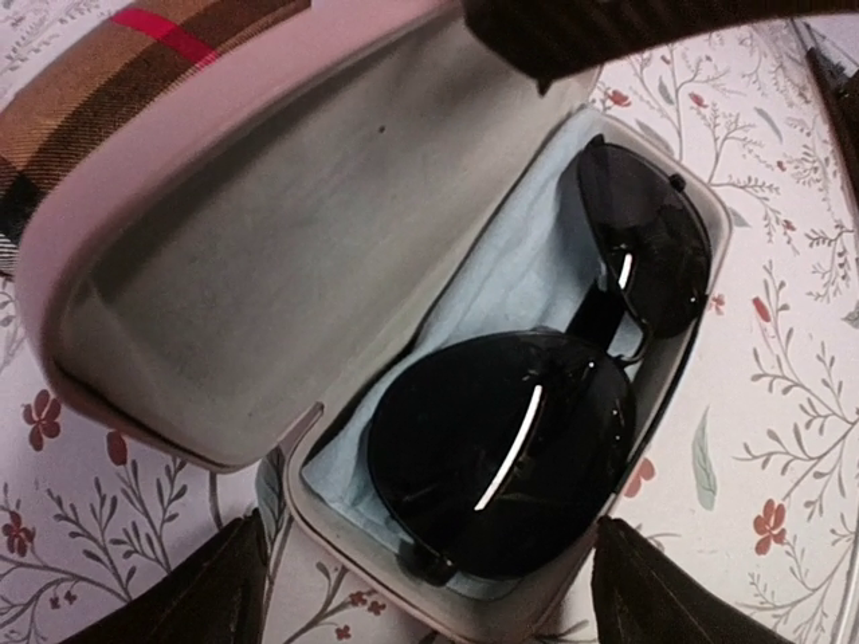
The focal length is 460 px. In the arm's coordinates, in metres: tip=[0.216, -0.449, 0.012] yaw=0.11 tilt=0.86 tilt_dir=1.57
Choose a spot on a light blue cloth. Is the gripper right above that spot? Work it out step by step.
Light blue cloth: at (529, 271)
Where the gripper would land: (426, 546)
Gap right in the image: about 0.029 m
Gap up in the image: about 0.070 m
Image right, in the arm's axes = (cos(yaw), sin(yaw)) = (cos(0.11), sin(0.11)) = (0.994, 0.110)
Image up, in the arm's axes = (-sin(yaw), cos(yaw)) = (-0.110, 0.994)
Move = gap right * image right + gap up * image up = 0.029 * (0.994, 0.110) + 0.070 * (-0.110, 0.994) = (0.021, 0.073) m
New position = tip + move = (0.216, -0.449) + (0.021, 0.073) = (0.237, -0.376) m
Distance to move = sqrt(0.021^2 + 0.073^2) = 0.076 m
Lined up (within 0.02 m)? 0.076 >= 0.02, so no
